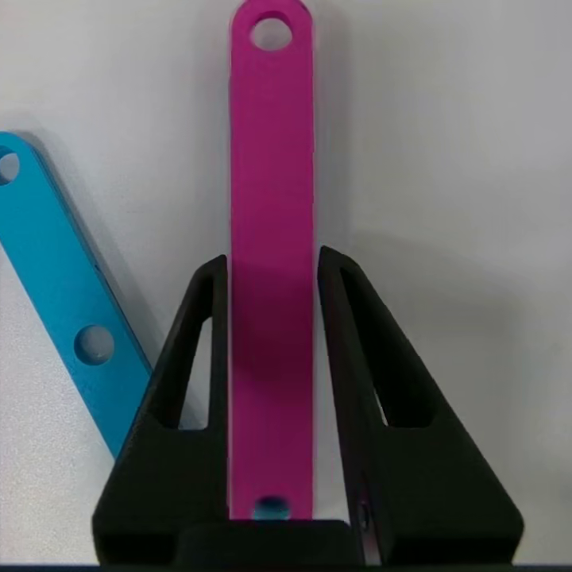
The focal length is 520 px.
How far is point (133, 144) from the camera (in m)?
0.134
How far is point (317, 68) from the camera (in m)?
0.132
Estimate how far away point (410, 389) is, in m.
0.090
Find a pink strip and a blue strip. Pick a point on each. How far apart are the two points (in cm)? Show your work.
Pink strip: at (270, 74), depth ≈ 11.9 cm
Blue strip: at (29, 217), depth ≈ 12.8 cm
Offset in the image plane ≈ 6.7 cm
Depth offset = 12.8 - 11.9 = 0.9 cm
Straight-line distance = √(offset in the image plane² + depth offset²) = √(6.7² + 0.9²) = 6.8 cm
